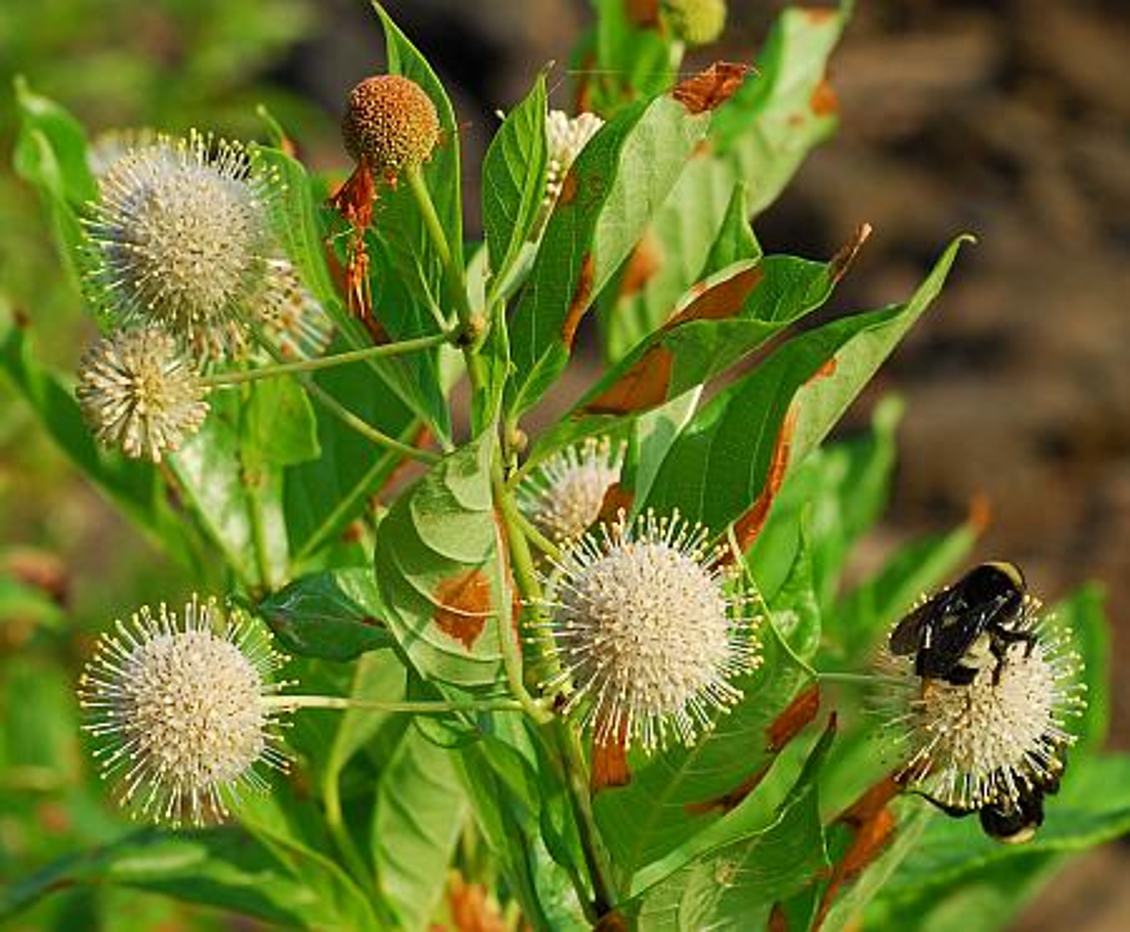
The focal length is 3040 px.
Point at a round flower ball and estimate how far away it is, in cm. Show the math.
Location: (646, 631)
Opposite edges: (621, 513), (666, 744)
Apparent size = sqrt((666 - 621)^2 + (744 - 513)^2) = 235 px
Physical size ≈ 3.4 cm
Depth = focal length * physical size / apparent size = 3040 * 3.4 / 235 = 44.0 cm
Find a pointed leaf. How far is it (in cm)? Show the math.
Location: (445, 571)
Opposite edges: (445, 458), (445, 682)
Apparent size = 682 - 458 = 224 px
Physical size ≈ 3.1 cm
Depth = focal length * physical size / apparent size = 3040 * 3.1 / 224 = 42.1 cm
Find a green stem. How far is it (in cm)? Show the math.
Location: (558, 729)
Opposite edges: (498, 463), (603, 910)
Apparent size = sqrt((603 - 498)^2 + (910 - 463)^2) = 459 px
Physical size ≈ 6.8 cm
Depth = focal length * physical size / apparent size = 3040 * 6.8 / 459 = 45.0 cm
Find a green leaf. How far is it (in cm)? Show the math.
Location: (716, 752)
Opposite edges: (621, 872), (814, 601)
Apparent size = sqrt((814 - 621)^2 + (872 - 601)^2) = 333 px
Physical size ≈ 4.8 cm
Depth = focal length * physical size / apparent size = 3040 * 4.8 / 333 = 43.8 cm
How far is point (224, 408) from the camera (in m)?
0.543
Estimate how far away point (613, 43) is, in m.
0.595
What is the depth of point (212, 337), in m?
0.459
